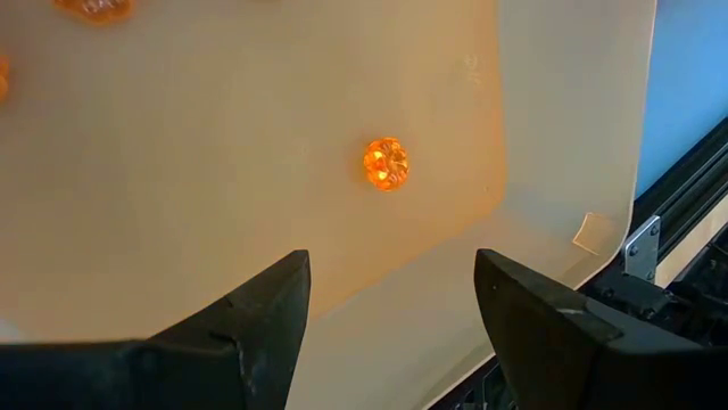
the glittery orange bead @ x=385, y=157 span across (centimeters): 2
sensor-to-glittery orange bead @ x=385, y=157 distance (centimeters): 17
